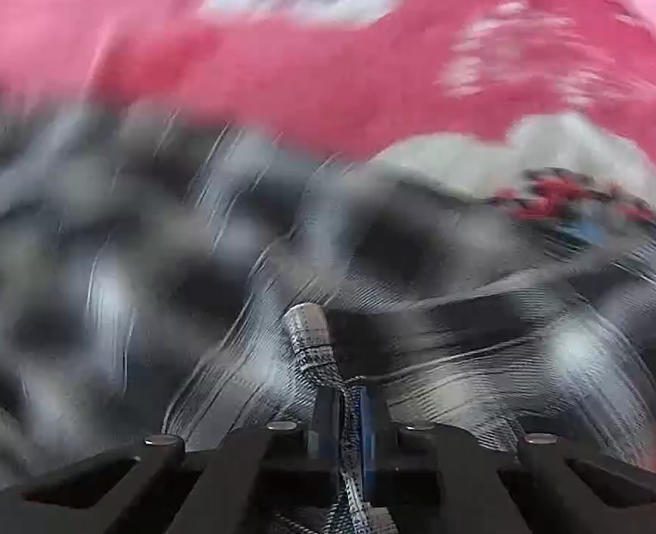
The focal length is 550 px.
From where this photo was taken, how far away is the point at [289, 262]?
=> 218 millimetres.
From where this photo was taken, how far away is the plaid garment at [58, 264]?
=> 224 millimetres.
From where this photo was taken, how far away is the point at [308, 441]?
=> 96 millimetres.
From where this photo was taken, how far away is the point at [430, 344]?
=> 167 millimetres.
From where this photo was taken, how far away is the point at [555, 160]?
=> 288 millimetres.
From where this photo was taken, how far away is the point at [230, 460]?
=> 81 millimetres.
